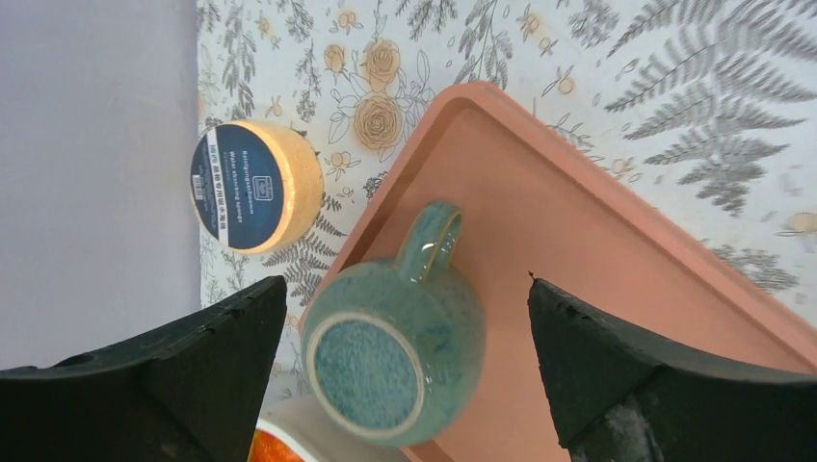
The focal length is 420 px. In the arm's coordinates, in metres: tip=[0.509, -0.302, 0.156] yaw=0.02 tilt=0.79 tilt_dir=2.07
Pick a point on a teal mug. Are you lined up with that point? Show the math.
Teal mug: at (392, 334)
Spot straight below the gripper: (492, 231)
Error right in the picture ≈ -0.026 m
Error up in the picture ≈ -0.038 m
Picture right, in the arm's axes = (cos(yaw), sin(yaw)) = (cos(0.02), sin(0.02)) = (1.000, 0.020)
Picture up, in the arm's axes = (-sin(yaw), cos(yaw)) = (-0.020, 1.000)
Move = error right × picture right + error up × picture up = -0.026 × (1.000, 0.020) + (-0.038) × (-0.020, 1.000) = (-0.025, -0.039) m
Target = tip + move = (0.509, -0.302) + (-0.025, -0.039) = (0.484, -0.341) m
Distance to move = √((-0.025)² + (-0.039)²) = 0.046 m
Lined up (within 0.02 m)? 0.046 ≥ 0.02, so no
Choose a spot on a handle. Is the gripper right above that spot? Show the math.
Handle: at (430, 243)
Spot straight below the gripper: (492, 231)
Error right in the picture ≈ -0.018 m
Error up in the picture ≈ 0.002 m
Picture right, in the arm's axes = (cos(yaw), sin(yaw)) = (cos(0.02), sin(0.02)) = (1.000, 0.020)
Picture up, in the arm's axes = (-sin(yaw), cos(yaw)) = (-0.020, 1.000)
Move = error right × picture right + error up × picture up = -0.018 × (1.000, 0.020) + 0.002 × (-0.020, 1.000) = (-0.018, 0.002) m
Target = tip + move = (0.509, -0.302) + (-0.018, 0.002) = (0.491, -0.300) m
Distance to move = √((-0.018)² + 0.002²) = 0.018 m
Lined up (within 0.02 m)? 0.018 < 0.02, so yes
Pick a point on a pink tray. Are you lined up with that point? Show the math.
Pink tray: at (557, 223)
Spot straight below the gripper: (492, 231)
Error right in the picture ≈ 0.038 m
Error up in the picture ≈ 0.008 m
Picture right, in the arm's axes = (cos(yaw), sin(yaw)) = (cos(0.02), sin(0.02)) = (1.000, 0.020)
Picture up, in the arm's axes = (-sin(yaw), cos(yaw)) = (-0.020, 1.000)
Move = error right × picture right + error up × picture up = 0.038 × (1.000, 0.020) + 0.008 × (-0.020, 1.000) = (0.038, 0.009) m
Target = tip + move = (0.509, -0.302) + (0.038, 0.009) = (0.547, -0.293) m
Distance to move = √(0.038² + 0.009²) = 0.039 m
Lined up (within 0.02 m)? 0.039 ≥ 0.02, so no
